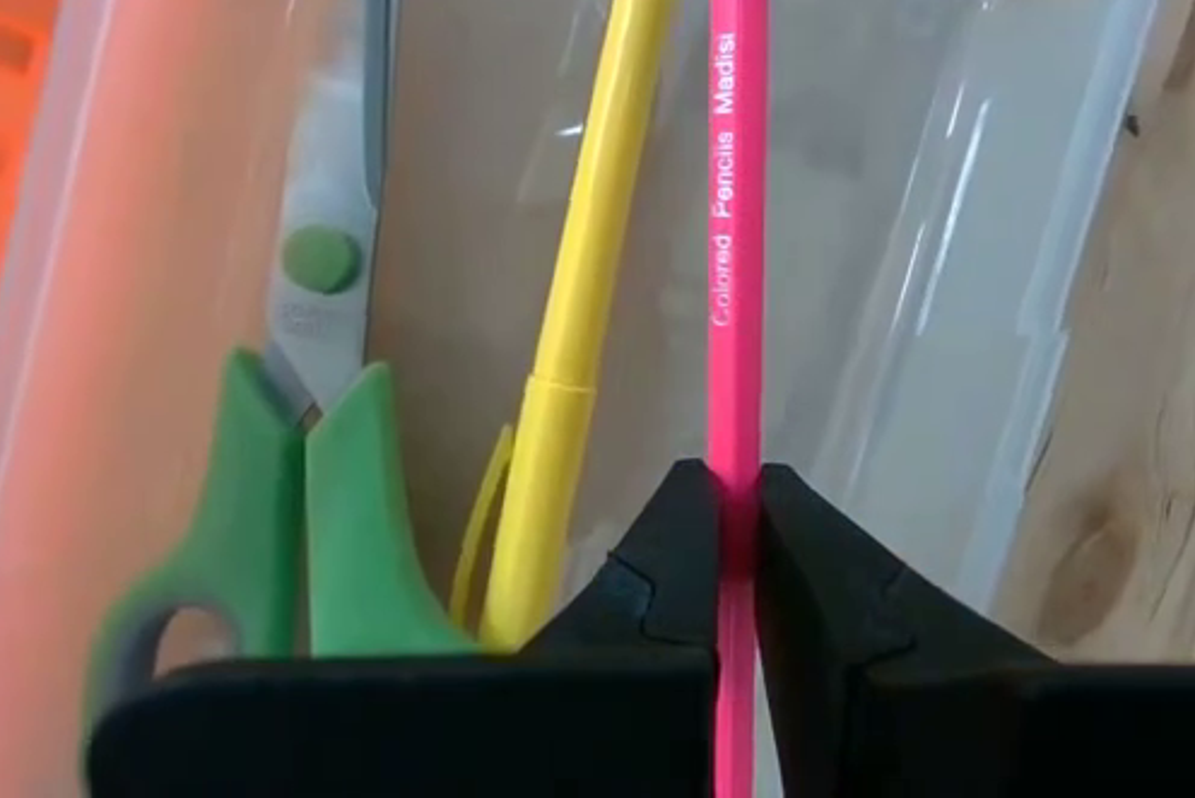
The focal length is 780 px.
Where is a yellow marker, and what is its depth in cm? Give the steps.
Position in the image: (560, 386)
Endpoints: (552, 281), (614, 294)
Span in pixels = √((614 - 552)² + (294 - 281)²) = 63 px
Real span ≈ 1.0 cm
Depth = focal length · real span / span in pixels = 780 · 1.0 / 63 = 12.4 cm
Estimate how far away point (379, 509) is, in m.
0.121
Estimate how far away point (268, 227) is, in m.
0.122
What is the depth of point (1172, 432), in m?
0.159
